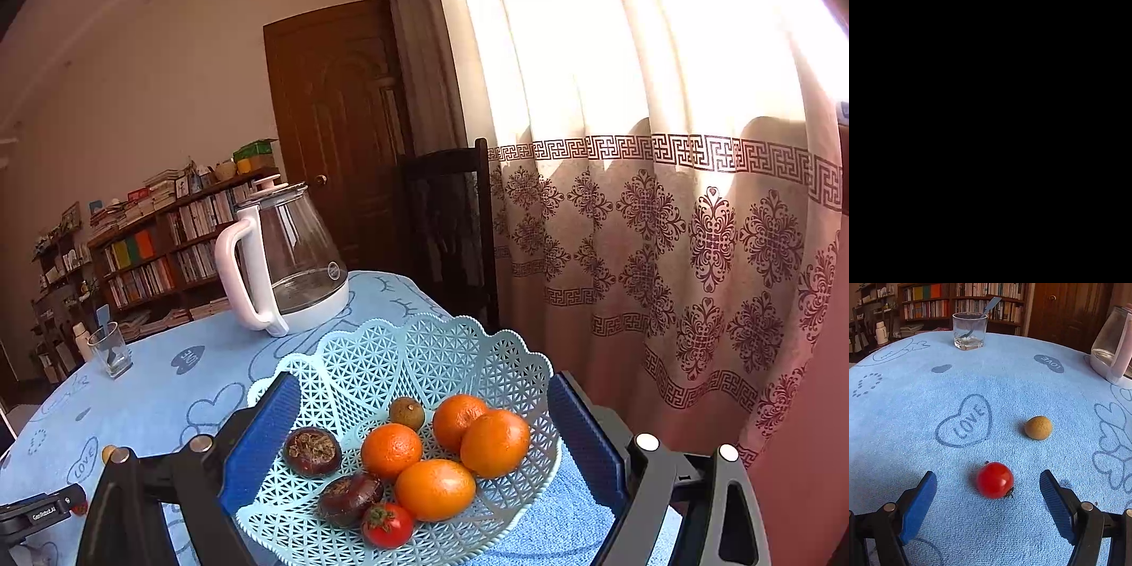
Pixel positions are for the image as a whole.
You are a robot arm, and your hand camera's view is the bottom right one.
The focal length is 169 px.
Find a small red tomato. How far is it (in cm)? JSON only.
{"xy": [994, 480], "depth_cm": 11.8}
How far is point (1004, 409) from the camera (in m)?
0.201
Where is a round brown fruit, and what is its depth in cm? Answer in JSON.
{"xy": [1038, 427], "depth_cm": 16.3}
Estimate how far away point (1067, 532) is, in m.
0.064
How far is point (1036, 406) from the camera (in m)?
0.209
